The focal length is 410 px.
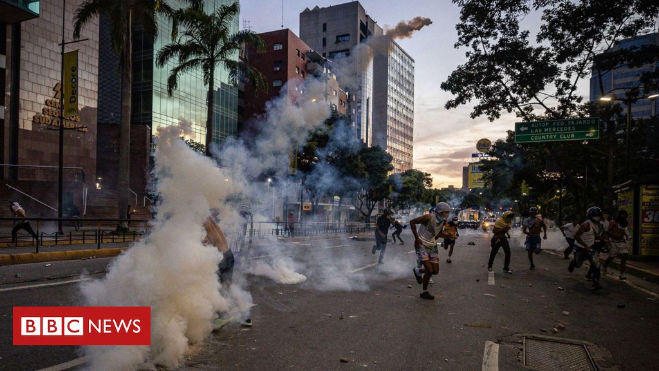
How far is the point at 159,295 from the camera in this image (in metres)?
4.24

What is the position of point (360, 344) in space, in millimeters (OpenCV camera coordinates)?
(354, 1834, 4762)

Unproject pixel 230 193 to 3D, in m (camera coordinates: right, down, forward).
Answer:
(-1.37, 0.11, 5.66)

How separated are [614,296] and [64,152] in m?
31.0

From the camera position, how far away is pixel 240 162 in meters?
15.2

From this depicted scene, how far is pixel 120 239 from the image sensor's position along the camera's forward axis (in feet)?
55.1

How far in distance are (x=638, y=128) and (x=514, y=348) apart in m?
26.9

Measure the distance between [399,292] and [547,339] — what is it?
10.2 feet

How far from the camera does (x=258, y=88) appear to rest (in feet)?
73.3

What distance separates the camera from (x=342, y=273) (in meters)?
10.1

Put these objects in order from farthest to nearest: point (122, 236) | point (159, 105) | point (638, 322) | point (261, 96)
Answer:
point (261, 96) > point (159, 105) > point (122, 236) > point (638, 322)

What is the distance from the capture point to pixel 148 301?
4.20m

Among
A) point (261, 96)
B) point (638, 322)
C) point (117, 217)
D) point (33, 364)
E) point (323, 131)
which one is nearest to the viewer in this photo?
point (33, 364)

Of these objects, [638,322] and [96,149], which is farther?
[96,149]

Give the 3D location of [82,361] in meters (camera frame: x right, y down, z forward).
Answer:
(-2.34, 1.67, 3.90)

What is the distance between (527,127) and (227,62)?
48.1 ft

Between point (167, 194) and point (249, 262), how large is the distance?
6101mm

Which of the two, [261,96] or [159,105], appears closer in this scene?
[159,105]

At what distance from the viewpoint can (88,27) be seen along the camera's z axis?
30.0 meters

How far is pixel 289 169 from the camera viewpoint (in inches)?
947

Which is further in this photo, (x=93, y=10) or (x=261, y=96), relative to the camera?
(x=261, y=96)

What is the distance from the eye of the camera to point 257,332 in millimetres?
5098

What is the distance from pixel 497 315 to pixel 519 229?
217 ft
